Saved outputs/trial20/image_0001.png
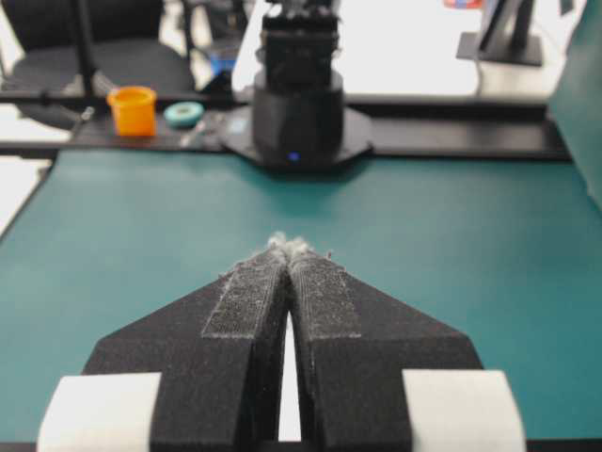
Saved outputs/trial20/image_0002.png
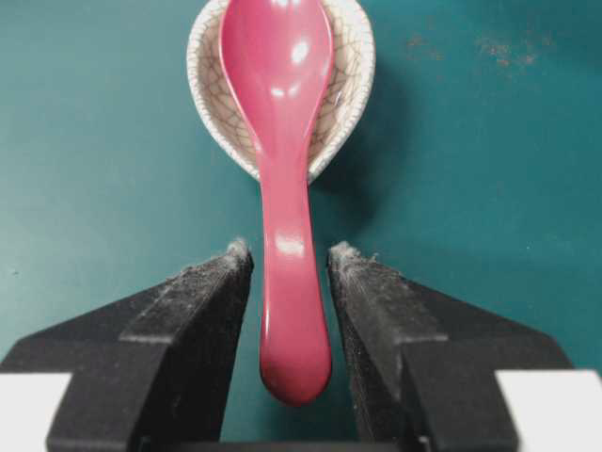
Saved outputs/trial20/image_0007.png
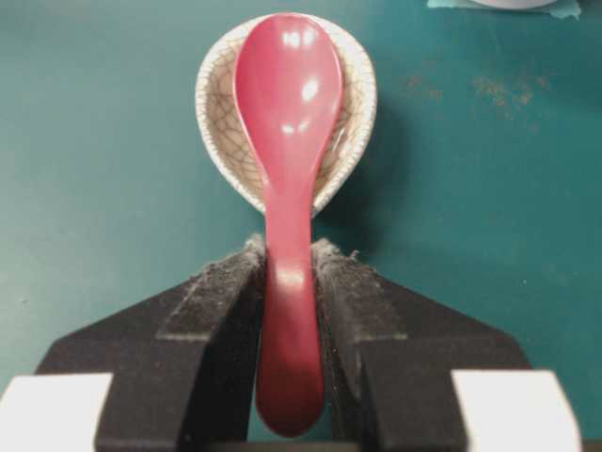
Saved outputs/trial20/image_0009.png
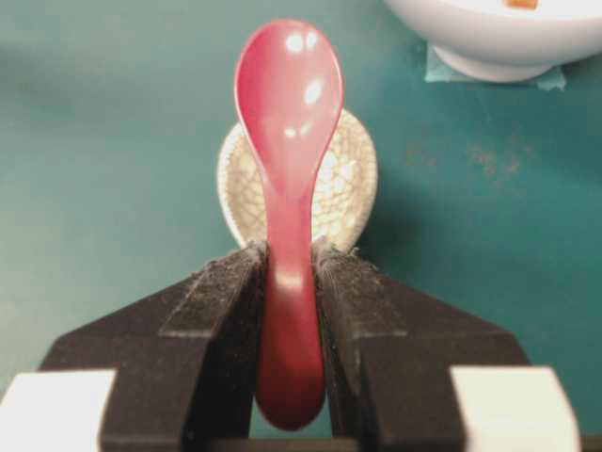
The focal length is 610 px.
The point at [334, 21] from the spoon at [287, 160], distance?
19.6 cm
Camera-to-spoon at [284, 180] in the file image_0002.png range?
17.9 cm
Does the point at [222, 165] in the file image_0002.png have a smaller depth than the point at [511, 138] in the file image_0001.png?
yes
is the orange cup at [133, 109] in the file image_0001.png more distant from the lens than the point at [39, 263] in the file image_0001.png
yes
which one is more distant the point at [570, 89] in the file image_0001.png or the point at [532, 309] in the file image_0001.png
the point at [570, 89] in the file image_0001.png
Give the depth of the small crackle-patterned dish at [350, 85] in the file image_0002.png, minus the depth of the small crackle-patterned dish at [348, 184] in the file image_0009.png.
-4.3 cm
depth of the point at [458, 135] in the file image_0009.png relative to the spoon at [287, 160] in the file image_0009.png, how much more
11.4 cm
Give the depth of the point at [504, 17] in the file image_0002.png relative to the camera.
24.8 cm
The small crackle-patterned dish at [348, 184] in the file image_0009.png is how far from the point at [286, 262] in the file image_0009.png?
9.3 cm
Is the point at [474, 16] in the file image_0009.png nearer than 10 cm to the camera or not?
no
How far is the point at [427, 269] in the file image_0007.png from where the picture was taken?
20.5 cm
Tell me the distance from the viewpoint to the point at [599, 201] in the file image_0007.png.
21.8 cm
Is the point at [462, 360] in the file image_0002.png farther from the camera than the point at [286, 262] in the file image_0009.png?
no
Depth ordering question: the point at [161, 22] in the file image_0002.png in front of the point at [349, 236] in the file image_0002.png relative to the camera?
no
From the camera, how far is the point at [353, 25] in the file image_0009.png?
33.5 cm
